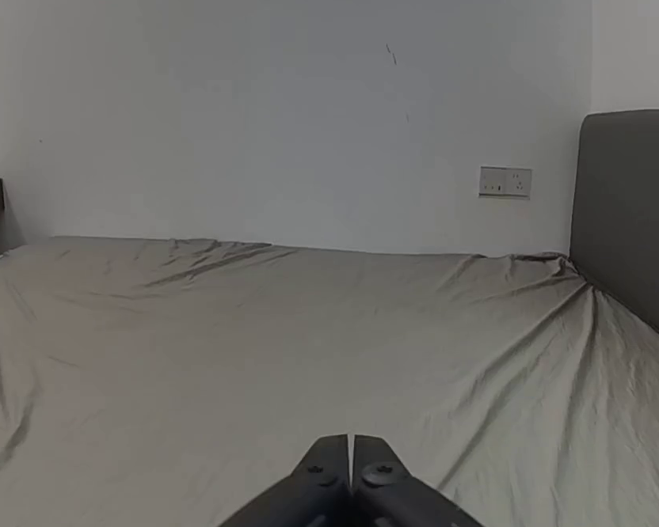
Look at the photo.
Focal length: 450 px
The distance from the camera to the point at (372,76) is 1.3 m.
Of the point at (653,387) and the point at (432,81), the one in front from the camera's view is the point at (653,387).
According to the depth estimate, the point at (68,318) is 0.9 m from the camera.
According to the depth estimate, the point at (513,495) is 0.5 m from the camera.
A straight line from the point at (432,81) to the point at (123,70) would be 1.1 m long.
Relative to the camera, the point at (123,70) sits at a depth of 1.4 m.
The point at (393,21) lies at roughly 1.3 m from the camera.
